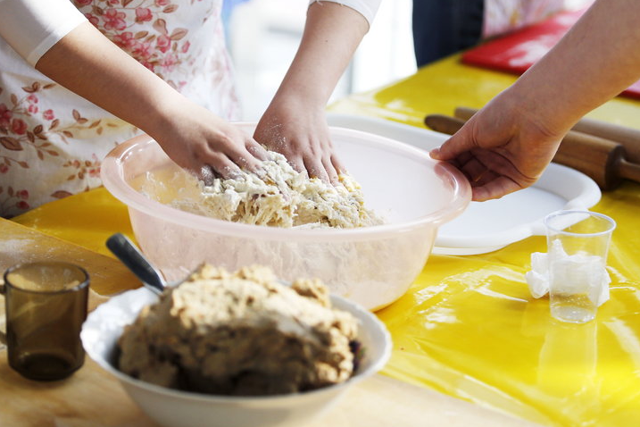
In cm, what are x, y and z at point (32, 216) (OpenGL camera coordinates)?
(-45, 0, -124)

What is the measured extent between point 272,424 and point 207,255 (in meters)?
0.32

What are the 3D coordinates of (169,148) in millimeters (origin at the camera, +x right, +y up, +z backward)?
(-195, 84, -1025)

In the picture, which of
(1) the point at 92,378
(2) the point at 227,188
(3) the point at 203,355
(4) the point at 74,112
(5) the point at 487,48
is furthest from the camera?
(5) the point at 487,48

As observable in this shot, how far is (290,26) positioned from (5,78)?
133 inches

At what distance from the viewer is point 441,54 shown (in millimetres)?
2512

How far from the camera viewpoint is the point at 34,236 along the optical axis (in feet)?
3.58

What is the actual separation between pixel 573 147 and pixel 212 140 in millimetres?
749

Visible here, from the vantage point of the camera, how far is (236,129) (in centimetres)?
106

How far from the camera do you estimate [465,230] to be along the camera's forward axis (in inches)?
51.1

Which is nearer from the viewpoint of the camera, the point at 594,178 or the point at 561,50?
the point at 561,50

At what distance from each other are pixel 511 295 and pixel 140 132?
75 cm

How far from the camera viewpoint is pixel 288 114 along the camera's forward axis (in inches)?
45.9

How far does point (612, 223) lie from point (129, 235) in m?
0.69

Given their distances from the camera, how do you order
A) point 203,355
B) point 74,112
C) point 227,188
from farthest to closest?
1. point 74,112
2. point 227,188
3. point 203,355

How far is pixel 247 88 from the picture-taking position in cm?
403

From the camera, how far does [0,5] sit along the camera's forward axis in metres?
1.04

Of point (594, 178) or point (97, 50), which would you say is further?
point (594, 178)

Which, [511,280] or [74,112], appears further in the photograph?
[74,112]

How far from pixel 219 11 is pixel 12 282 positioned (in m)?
0.86

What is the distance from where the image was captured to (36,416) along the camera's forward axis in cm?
73

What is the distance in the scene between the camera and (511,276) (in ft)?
3.70

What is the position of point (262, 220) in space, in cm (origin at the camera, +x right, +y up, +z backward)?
(-7, -1, -101)
